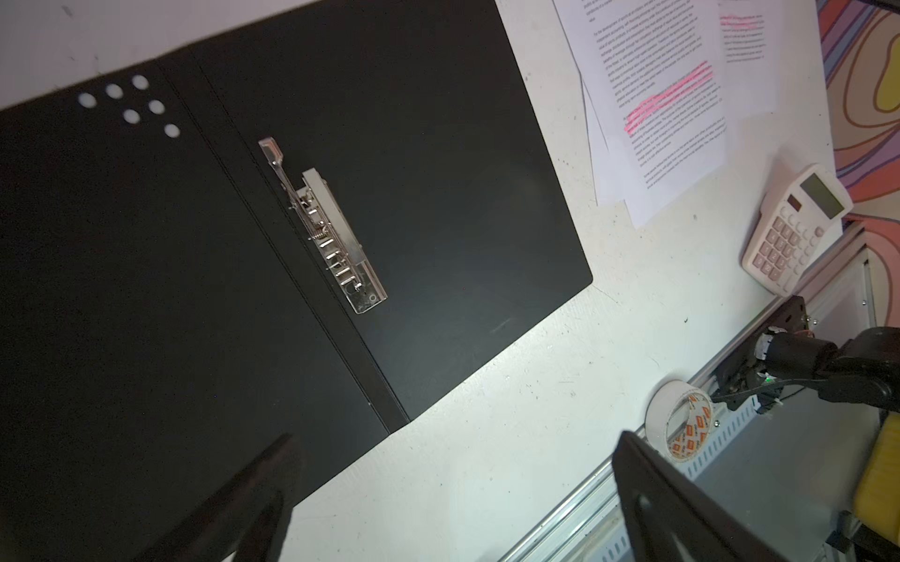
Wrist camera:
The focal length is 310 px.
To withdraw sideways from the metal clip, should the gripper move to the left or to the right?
right

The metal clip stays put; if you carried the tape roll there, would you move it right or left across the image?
left

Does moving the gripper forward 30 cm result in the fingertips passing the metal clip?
yes

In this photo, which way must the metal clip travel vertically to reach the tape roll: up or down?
down

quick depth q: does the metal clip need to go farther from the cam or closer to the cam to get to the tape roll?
farther

